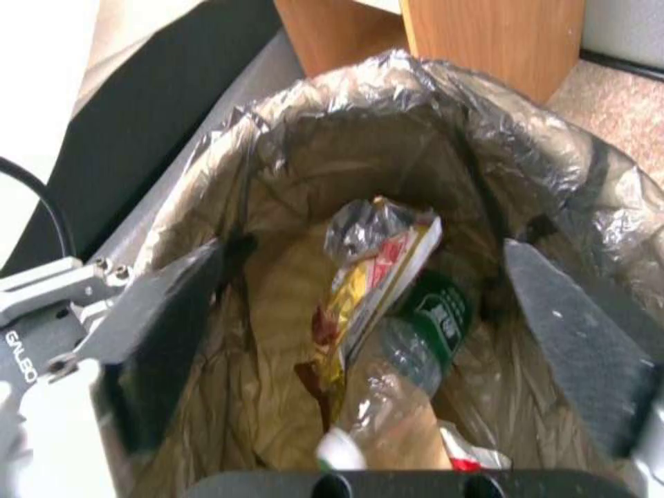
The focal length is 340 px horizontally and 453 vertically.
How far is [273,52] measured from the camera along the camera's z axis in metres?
0.56

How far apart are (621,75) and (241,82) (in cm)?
55.0

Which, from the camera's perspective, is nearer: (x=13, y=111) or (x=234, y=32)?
(x=13, y=111)

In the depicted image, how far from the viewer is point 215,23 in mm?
478

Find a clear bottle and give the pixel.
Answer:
(401,373)

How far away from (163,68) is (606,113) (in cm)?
59.9

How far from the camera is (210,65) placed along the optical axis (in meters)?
0.50

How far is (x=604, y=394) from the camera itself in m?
0.08

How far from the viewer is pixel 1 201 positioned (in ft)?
1.23

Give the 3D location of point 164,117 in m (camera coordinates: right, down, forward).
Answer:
(-0.248, -0.142, 0.490)

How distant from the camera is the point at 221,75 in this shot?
0.52m

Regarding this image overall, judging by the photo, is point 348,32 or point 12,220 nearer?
point 12,220

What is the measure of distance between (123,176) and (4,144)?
150 mm

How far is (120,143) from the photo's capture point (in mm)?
467

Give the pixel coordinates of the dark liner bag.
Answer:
[443,104]

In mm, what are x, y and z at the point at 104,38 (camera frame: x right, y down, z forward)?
(-269, -183, 391)

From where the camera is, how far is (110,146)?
46.1cm

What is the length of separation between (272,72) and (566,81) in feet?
1.48
